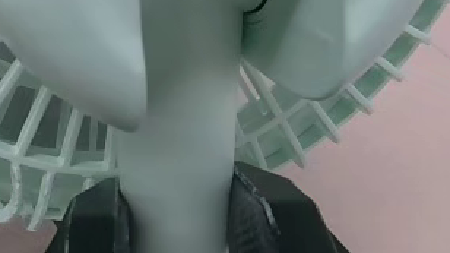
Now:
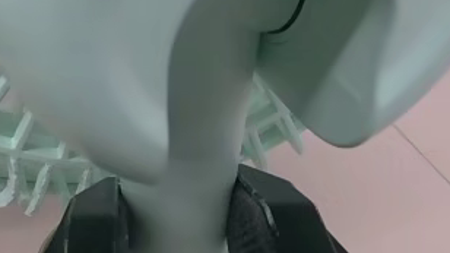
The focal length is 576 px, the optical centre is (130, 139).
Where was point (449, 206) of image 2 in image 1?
out of view
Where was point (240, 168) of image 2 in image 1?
on the gripper
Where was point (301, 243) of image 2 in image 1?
on the gripper
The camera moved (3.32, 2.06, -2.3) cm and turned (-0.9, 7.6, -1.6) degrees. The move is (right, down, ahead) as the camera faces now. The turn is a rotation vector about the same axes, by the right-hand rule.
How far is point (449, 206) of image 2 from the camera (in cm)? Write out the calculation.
Same point in image 1: out of view, so can't triangulate
Estimated depth ≈ 27.1 cm
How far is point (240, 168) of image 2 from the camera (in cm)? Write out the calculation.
Same point in image 1: it moves with the camera, so can't triangulate
Estimated depth ≈ 8.8 cm
